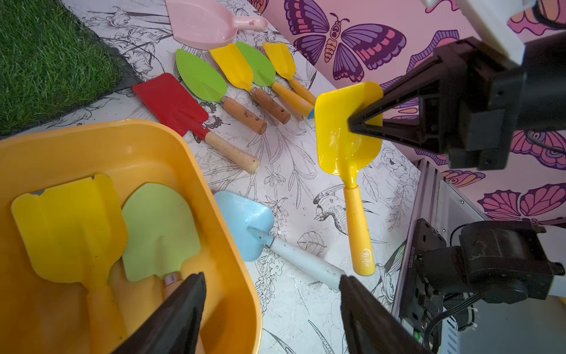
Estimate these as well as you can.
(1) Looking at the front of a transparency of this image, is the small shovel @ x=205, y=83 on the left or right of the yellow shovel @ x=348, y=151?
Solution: left
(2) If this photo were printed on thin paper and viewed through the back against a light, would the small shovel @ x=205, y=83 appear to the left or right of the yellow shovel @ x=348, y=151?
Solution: right
